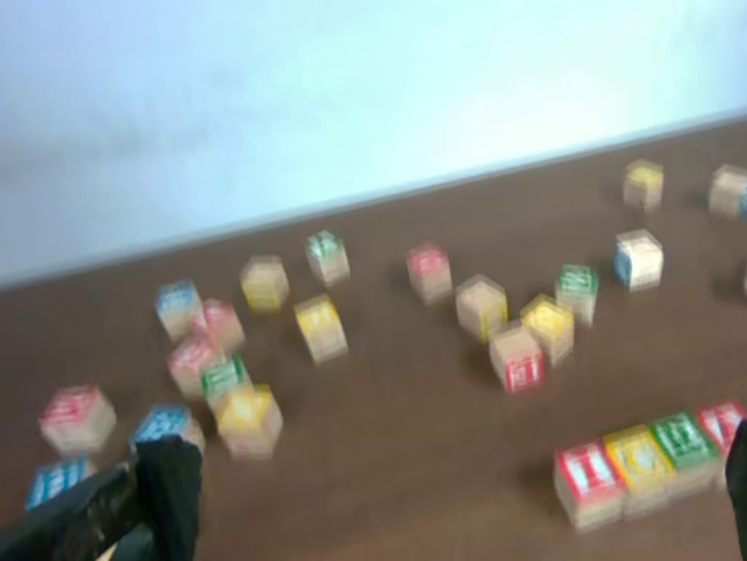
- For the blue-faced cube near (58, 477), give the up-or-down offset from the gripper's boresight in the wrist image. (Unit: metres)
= 0.183 down
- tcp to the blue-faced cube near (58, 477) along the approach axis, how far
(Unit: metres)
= 0.162
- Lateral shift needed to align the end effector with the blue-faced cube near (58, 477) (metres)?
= 0.250 left
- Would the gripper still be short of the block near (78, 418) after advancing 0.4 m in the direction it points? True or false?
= false
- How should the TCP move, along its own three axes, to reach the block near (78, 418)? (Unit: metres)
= 0.268 left; 0.177 down; 0.212 forward
